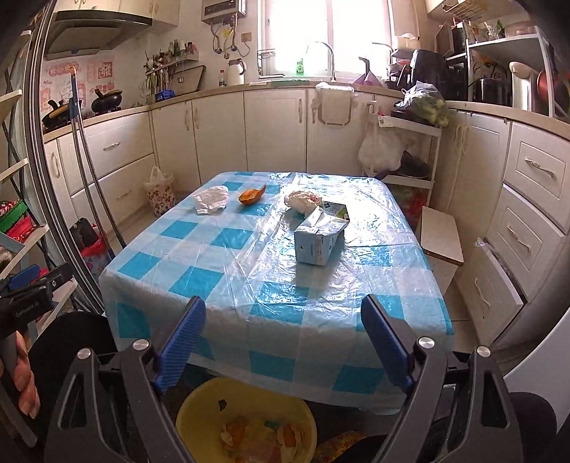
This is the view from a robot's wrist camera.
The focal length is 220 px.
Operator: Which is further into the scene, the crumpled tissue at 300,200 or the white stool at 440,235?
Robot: I think the white stool.
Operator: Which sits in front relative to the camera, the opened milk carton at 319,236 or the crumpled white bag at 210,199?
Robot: the opened milk carton
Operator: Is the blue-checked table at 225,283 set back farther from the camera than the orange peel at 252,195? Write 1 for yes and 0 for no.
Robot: 0
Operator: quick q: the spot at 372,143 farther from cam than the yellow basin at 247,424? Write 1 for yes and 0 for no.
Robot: 1
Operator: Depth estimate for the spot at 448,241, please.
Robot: Depth: 64 cm.
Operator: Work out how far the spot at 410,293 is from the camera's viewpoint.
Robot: Maybe 24 cm.
